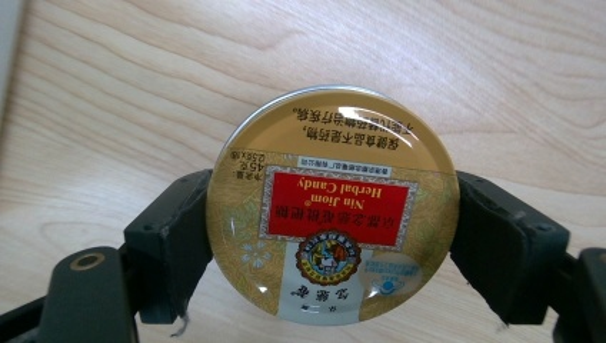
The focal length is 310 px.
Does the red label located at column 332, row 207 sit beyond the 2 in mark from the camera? yes
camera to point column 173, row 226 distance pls 6.8 cm
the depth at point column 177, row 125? 13.6 cm
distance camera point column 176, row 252 6.9 cm
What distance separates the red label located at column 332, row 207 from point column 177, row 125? 8.8 cm
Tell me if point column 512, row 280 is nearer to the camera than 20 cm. yes
